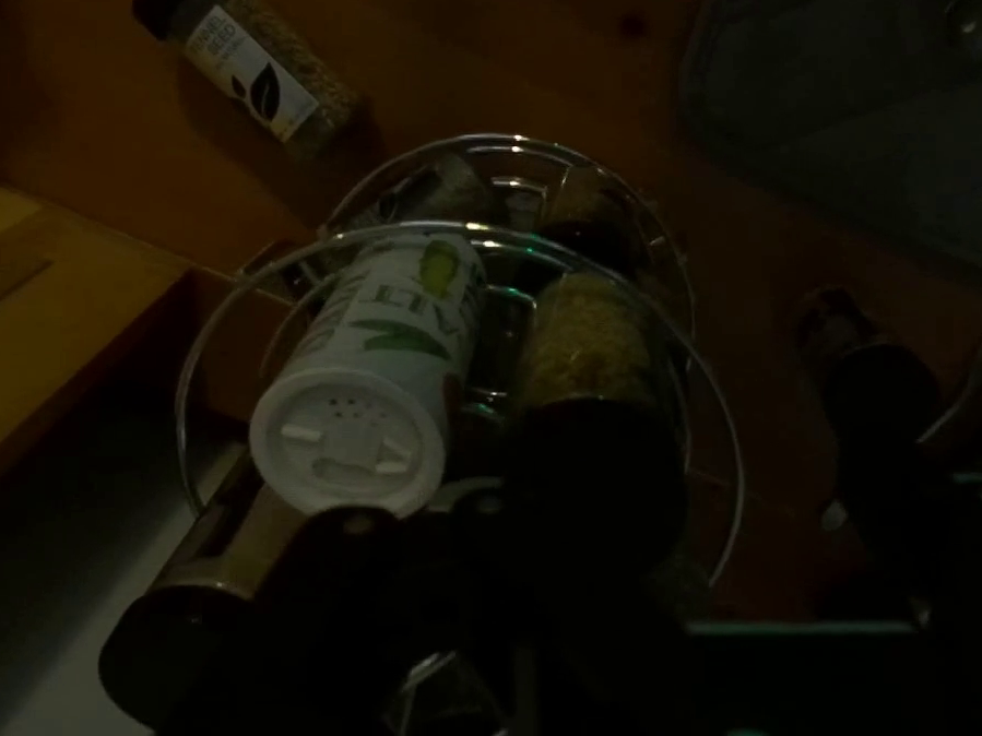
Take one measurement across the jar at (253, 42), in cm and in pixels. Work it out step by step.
Physical size ≈ 3.8 cm
Opposite edges: (214, 82), (280, 16)
Apparent size = sqrt((280 - 214)^2 + (82 - 16)^2) = 93 px
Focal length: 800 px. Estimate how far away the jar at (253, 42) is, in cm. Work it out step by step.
Distance = focal length * physical size / apparent size = 800 * 3.8 / 93 = 32.7 cm
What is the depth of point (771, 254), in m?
0.396
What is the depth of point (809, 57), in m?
0.346
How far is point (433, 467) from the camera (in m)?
0.175
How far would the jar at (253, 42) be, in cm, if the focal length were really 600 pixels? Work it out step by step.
Distance = focal length * physical size / apparent size = 600 * 3.8 / 93 = 24.5 cm
